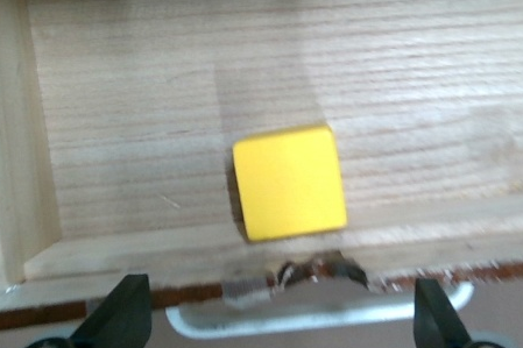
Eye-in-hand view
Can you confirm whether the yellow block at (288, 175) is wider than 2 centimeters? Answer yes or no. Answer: yes
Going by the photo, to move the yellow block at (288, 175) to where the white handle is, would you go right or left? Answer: left
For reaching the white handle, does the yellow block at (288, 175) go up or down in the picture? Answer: down
